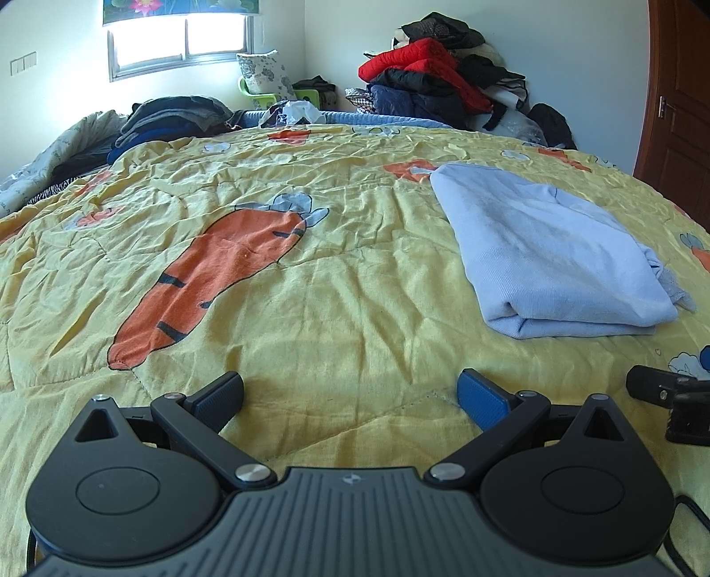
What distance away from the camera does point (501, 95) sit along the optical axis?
52.30 inches

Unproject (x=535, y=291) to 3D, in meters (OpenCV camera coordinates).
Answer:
(0.093, -0.002, 0.150)

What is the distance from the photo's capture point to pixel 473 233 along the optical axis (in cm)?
20.1

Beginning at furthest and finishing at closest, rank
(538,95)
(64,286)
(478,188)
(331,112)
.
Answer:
(538,95)
(331,112)
(478,188)
(64,286)

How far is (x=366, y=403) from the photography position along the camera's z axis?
5.35 inches

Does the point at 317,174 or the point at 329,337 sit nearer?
the point at 329,337

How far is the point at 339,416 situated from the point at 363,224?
0.560ft

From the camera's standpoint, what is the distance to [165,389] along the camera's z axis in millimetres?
135

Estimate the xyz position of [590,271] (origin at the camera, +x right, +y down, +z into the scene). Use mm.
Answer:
(158, -15, 177)

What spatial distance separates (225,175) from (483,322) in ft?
1.091

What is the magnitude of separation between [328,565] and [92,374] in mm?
170

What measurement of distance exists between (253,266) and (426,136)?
1.750 ft

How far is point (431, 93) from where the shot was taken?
1.270 meters

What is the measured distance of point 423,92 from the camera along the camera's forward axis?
1.266m

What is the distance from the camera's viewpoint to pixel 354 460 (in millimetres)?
115

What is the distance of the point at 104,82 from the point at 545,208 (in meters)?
2.187

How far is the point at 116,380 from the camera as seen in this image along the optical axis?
13.6cm

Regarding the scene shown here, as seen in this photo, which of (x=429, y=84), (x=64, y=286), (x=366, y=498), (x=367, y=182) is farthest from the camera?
(x=429, y=84)

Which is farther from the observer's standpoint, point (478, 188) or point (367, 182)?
point (367, 182)

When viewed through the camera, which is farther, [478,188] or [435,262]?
[478,188]

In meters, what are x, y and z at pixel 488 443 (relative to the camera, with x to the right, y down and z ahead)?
(0.032, 0.034, 0.067)

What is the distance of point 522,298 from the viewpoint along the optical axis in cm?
15.0

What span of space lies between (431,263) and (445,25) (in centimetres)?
174.0
